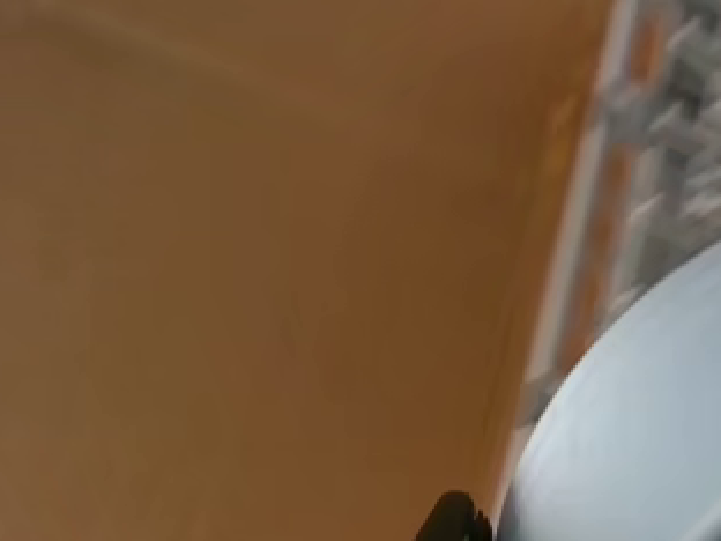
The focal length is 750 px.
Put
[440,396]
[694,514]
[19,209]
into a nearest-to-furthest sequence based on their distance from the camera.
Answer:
[694,514], [19,209], [440,396]

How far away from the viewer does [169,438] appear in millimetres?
571

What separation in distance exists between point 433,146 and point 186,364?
260 millimetres

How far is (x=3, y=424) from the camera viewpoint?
0.535 m

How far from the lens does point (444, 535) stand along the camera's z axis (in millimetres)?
79

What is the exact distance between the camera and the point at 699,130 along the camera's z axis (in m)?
0.468

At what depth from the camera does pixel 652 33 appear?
466 millimetres

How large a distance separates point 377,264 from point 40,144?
0.251 m

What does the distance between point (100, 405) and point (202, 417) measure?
68 mm

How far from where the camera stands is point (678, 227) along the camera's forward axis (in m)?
0.466

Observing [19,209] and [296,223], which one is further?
[296,223]

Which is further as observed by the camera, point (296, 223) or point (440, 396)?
point (440, 396)

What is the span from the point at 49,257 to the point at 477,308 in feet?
1.081

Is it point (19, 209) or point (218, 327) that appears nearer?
point (19, 209)

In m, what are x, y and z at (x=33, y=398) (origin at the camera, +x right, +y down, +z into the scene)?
(-0.212, 0.085, 0.540)

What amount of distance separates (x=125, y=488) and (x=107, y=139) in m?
0.243

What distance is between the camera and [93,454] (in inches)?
21.81

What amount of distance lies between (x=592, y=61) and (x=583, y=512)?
66.6 centimetres

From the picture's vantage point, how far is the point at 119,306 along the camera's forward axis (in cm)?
55.5

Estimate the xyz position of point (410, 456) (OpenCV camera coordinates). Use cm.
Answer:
(4.4, 15.7, 63.7)

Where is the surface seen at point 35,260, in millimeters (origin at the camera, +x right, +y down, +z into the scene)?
(-209, -7, 536)

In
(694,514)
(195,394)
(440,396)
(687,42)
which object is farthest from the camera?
(440,396)

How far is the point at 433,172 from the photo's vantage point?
634 mm
